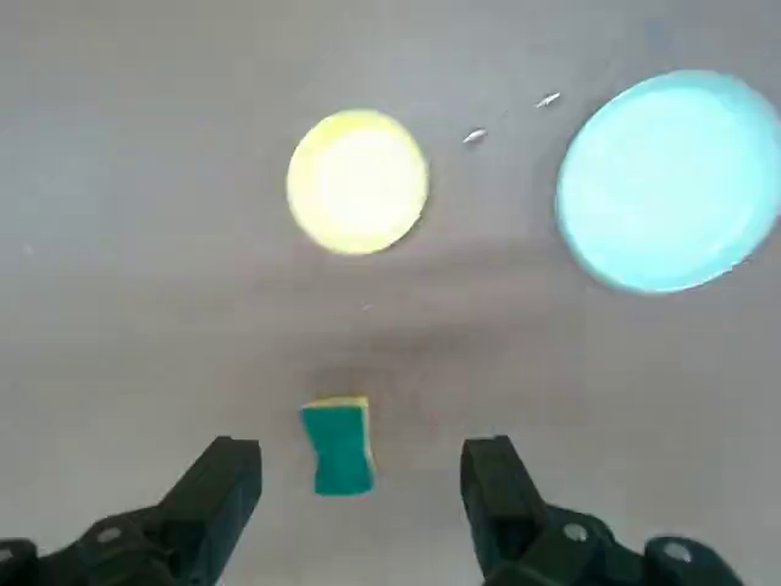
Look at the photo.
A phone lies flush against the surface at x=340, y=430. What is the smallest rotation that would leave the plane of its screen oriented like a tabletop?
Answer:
around 2°
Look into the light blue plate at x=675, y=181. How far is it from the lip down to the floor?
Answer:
around 0.015 m
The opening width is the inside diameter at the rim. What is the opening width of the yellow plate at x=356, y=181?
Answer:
around 0.113 m
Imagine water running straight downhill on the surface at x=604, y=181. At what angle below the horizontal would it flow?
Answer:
around 2°
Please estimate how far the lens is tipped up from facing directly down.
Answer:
around 15°
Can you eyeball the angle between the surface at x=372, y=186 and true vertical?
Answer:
around 88°
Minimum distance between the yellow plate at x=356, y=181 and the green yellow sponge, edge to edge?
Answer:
around 0.157 m
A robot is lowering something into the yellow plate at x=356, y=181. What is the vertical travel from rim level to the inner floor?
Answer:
around 0.039 m
